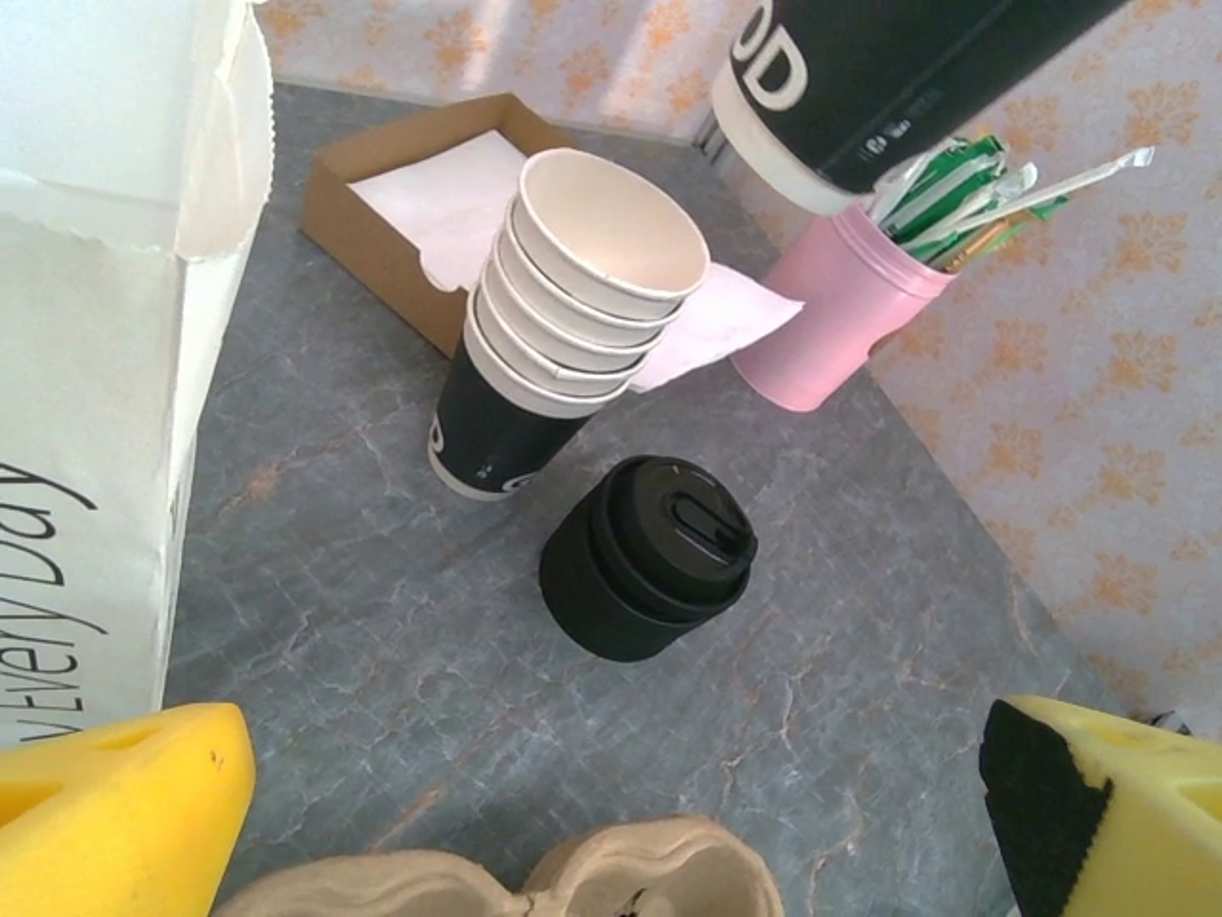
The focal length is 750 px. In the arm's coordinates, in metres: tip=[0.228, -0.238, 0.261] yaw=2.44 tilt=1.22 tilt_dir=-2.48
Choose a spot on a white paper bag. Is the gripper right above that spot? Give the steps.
White paper bag: pixel (100, 329)
Going straight down, the gripper lands: below the picture
Error right in the picture: about -0.070 m
Error up in the picture: about 0.034 m
Picture right, in the arm's axes = (cos(yaw), sin(yaw)) = (cos(2.44), sin(2.44)) = (-0.764, 0.645)
Picture up, in the arm's axes = (-sin(yaw), cos(yaw)) = (-0.645, -0.764)
Move = error right * picture right + error up * picture up = -0.070 * (-0.764, 0.645) + 0.034 * (-0.645, -0.764) = (0.032, -0.071) m
New position = tip + move = (0.228, -0.238) + (0.032, -0.071) = (0.260, -0.309) m
Length of the move = sqrt(0.032^2 + (-0.071)^2) = 0.078 m
Lined up (within 0.02 m)? 0.078 >= 0.02, so no
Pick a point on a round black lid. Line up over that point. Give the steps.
Round black lid: pixel (680, 526)
Going straight down, the gripper lands: below the picture
Error right in the picture: about 0.122 m
Error up in the picture: about 0.175 m
Picture right, in the arm's axes = (cos(yaw), sin(yaw)) = (cos(2.44), sin(2.44)) = (-0.764, 0.645)
Picture up, in the arm's axes = (-sin(yaw), cos(yaw)) = (-0.645, -0.764)
Move = error right * picture right + error up * picture up = 0.122 * (-0.764, 0.645) + 0.175 * (-0.645, -0.764) = (-0.206, -0.055) m
New position = tip + move = (0.228, -0.238) + (-0.206, -0.055) = (0.022, -0.293) m
Length of the move = sqrt((-0.206)^2 + (-0.055)^2) = 0.213 m
Lined up already (within 0.02 m)? 0.213 >= 0.02, so no
